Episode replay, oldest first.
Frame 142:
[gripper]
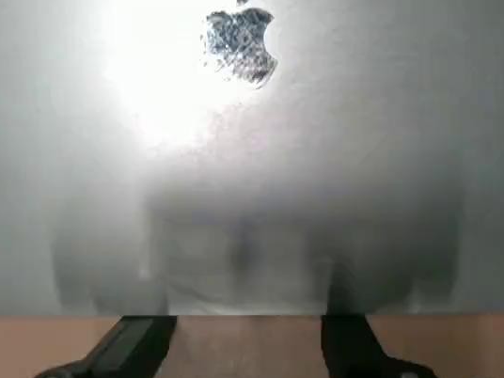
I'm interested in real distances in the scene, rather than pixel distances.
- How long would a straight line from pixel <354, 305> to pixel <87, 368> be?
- roughly 8.6 centimetres
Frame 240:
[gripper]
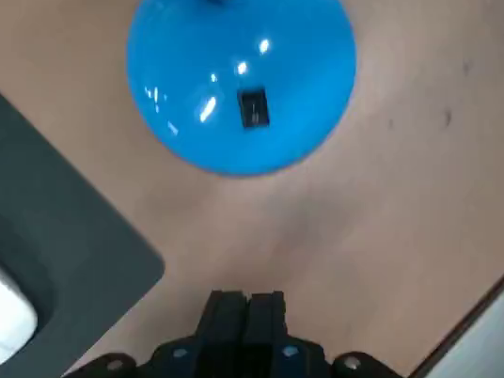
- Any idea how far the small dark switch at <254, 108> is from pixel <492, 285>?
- 18.7 centimetres or so.
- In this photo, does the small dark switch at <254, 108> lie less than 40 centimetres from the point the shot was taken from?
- Yes.
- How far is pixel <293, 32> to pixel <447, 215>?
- They're about 14.9 centimetres apart.
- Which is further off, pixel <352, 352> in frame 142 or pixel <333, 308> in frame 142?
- Probably pixel <333, 308> in frame 142.
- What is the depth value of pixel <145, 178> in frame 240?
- Approximately 22.9 centimetres.
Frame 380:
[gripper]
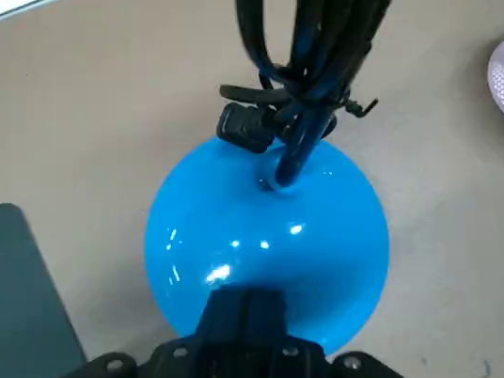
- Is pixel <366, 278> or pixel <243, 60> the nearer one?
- Pixel <366, 278> is nearer the lens.
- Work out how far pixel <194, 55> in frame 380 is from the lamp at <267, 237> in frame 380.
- Estimated: 13.2 centimetres.
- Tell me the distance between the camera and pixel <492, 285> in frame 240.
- About 22.2 centimetres.
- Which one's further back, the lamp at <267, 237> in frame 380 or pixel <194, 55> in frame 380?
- Pixel <194, 55> in frame 380 is more distant.
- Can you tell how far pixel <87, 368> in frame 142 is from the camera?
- It's about 9.5 centimetres away.
